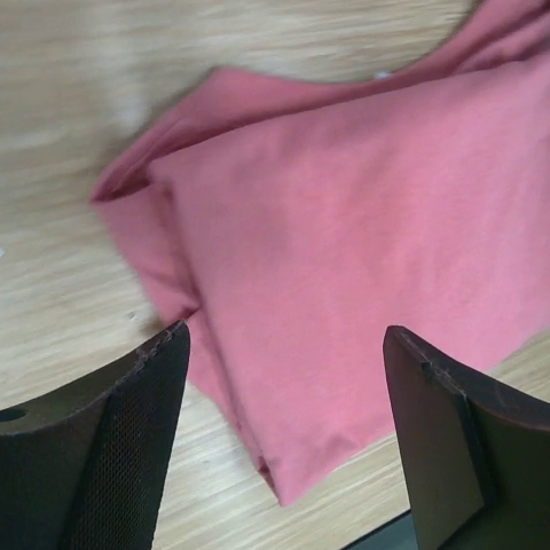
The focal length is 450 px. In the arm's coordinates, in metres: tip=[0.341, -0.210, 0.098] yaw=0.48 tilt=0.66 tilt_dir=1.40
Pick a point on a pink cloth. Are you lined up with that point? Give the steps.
Pink cloth: pixel (292, 217)
Going straight down, the gripper lands at: (235, 277)
Offset right in the image: about 0.028 m
Offset up in the image: about 0.023 m
Image right, in the arm's axes = (cos(yaw), sin(yaw)) = (cos(0.48), sin(0.48)) = (0.887, 0.462)
Image up, in the arm's axes = (-sin(yaw), cos(yaw)) = (-0.462, 0.887)
Move = offset right * image right + offset up * image up = 0.028 * (0.887, 0.462) + 0.023 * (-0.462, 0.887) = (0.014, 0.033) m
Target = tip + move = (0.341, -0.210) + (0.014, 0.033) = (0.355, -0.177) m
Distance to move = sqrt(0.014^2 + 0.033^2) = 0.036 m
Lined up (within 0.02 m)? 0.036 >= 0.02, so no
